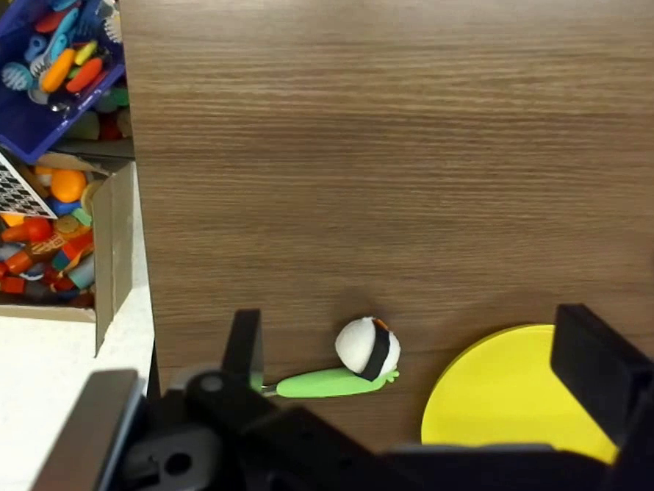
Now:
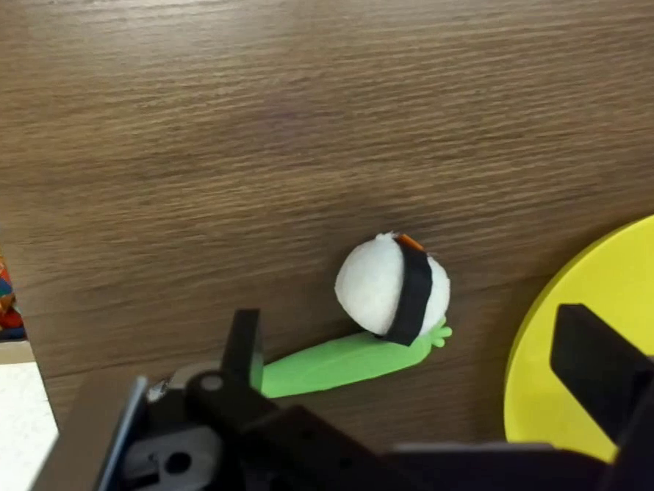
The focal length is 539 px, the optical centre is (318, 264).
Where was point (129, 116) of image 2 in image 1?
[234, 234]
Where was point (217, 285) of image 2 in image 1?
[267, 329]
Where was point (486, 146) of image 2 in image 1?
[433, 274]
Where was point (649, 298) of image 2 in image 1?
[518, 371]
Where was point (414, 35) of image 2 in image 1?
[399, 212]
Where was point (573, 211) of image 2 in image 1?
[480, 315]
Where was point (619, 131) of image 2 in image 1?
[511, 276]
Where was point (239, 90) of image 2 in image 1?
[298, 228]
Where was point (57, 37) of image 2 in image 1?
[204, 190]
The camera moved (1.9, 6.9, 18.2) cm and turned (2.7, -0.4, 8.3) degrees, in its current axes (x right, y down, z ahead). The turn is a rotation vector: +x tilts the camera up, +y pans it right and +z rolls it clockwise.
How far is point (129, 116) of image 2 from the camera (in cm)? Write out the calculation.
In image 1: (234, 234)
Lens distortion: small
Without the rotation = (234, 234) rotated by (-2.7, 0.4, -8.3) degrees = (236, 271)
Parallax in y = 271 − 116 = 155 px
Pixels from centre = 271 − 264 = 7 px
Depth = (focal length × move down − pixels from centre × move ahead) / parallax = (539 × 6.9 − 7 × 18.2) / 155 = (3719.1 − 127.4) / 155 = 3591.7 / 155 = 23.2 cm
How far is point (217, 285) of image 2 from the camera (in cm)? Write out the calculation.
In image 1: (267, 329)
Lens distortion: small
Without the rotation = (267, 329) rotated by (-2.7, 0.4, -8.3) degrees = (282, 361)
Parallax in y = 361 − 285 = 76 px
Pixels from centre = 361 − 264 = 97 px
Depth = (focal length × move down − pixels from centre × move ahead) / parallax = (539 × 6.9 − 97 × 18.2) / 76 = (3719.1 − 1765.4) / 76 = 1953.7 / 76 = 25.7 cm
